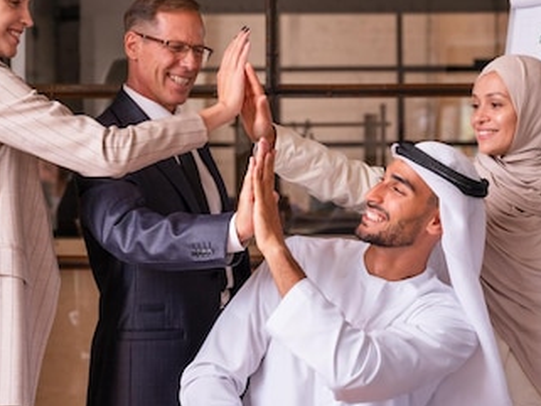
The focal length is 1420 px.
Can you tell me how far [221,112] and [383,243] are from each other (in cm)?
47

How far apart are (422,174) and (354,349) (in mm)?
423

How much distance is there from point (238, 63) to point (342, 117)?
106 cm

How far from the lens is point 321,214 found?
4.10 meters

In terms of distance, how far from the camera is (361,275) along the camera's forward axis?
296cm

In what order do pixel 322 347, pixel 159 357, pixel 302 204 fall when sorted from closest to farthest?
pixel 322 347, pixel 159 357, pixel 302 204

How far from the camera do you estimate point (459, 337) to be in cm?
277

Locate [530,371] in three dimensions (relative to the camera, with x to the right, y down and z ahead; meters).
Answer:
(0.57, 0.37, 3.12)

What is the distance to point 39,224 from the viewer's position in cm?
305

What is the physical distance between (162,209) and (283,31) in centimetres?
112

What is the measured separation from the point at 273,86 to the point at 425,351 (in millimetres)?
1523

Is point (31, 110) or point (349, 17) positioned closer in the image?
point (31, 110)

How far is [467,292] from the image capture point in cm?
278

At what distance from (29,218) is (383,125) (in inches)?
55.7

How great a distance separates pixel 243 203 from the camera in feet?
9.33

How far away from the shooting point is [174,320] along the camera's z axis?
10.2ft

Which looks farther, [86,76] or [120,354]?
[86,76]

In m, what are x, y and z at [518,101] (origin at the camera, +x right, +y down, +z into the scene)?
(0.55, -0.22, 3.16)

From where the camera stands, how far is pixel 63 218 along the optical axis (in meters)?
4.08

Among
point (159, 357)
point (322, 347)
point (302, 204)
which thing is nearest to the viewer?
point (322, 347)

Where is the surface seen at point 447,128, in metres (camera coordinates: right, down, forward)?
(0.51, -0.21, 4.12)

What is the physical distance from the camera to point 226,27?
4114mm
